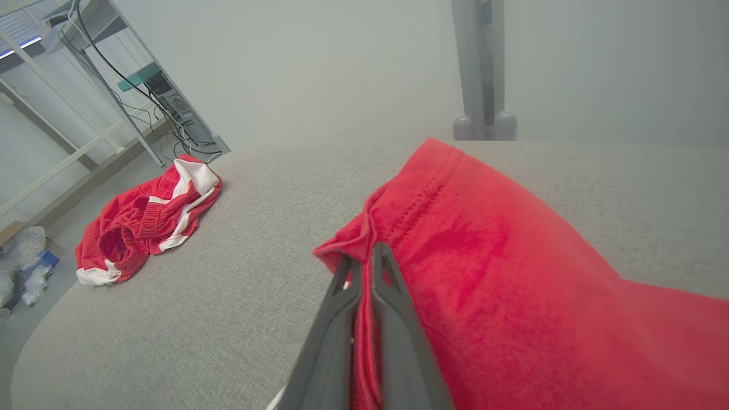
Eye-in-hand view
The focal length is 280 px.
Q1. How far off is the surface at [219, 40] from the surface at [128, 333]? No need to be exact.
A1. Around 73 centimetres, point to point.

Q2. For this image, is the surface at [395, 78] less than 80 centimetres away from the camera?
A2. yes

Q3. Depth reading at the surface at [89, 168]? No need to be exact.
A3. The camera is 193 centimetres from the surface at [89, 168].

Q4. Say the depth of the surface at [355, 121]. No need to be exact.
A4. I'd estimate 68 centimetres.

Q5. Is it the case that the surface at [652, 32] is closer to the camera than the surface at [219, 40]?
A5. yes

